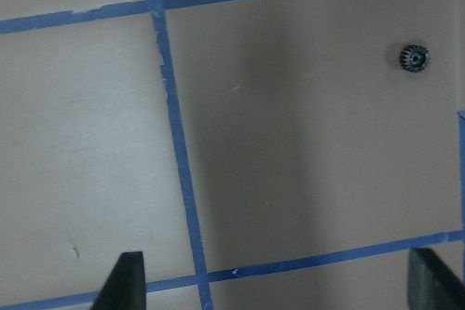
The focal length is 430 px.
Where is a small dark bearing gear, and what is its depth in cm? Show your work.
Location: (415, 58)
Opposite edges: (399, 58), (430, 58)
Size in the image = 430 - 399 = 31 px
Actual size ≈ 2.4 cm
Depth = focal length × actual size / size in the image = 430 × 2.4 / 31 = 33.3 cm
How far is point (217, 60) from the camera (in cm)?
34.6
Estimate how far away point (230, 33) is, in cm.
34.2
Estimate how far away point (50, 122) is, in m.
0.35
